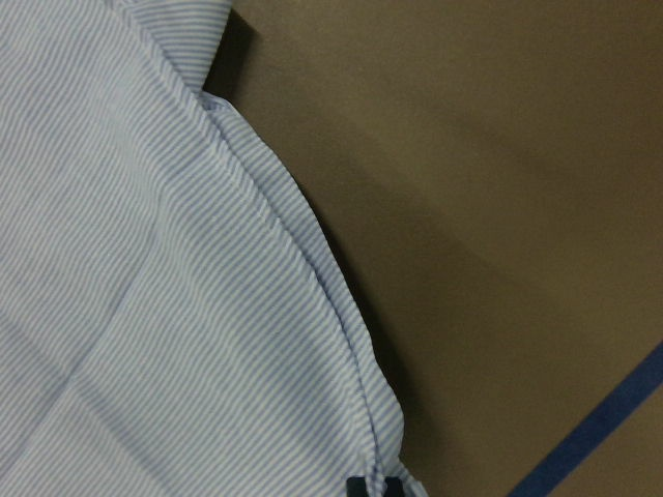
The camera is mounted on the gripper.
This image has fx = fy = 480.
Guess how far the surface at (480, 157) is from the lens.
about 17.7 cm

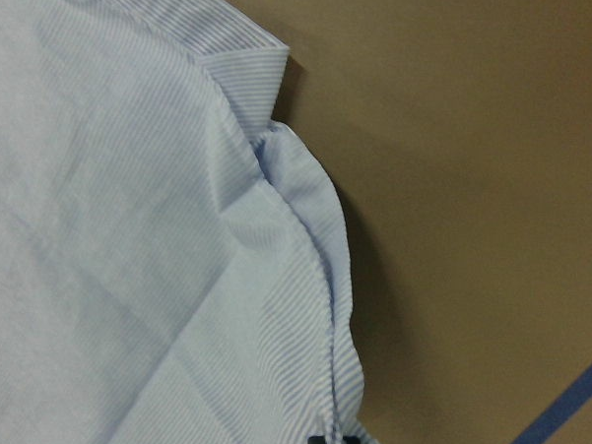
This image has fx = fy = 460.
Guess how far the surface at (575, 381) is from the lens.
about 20.9 cm

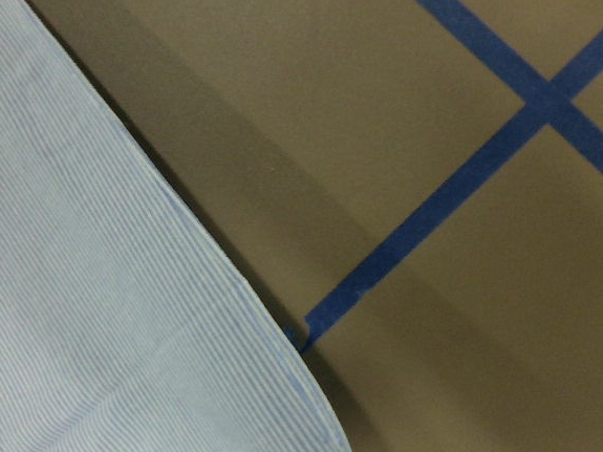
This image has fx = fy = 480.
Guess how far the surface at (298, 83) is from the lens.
about 18.9 cm

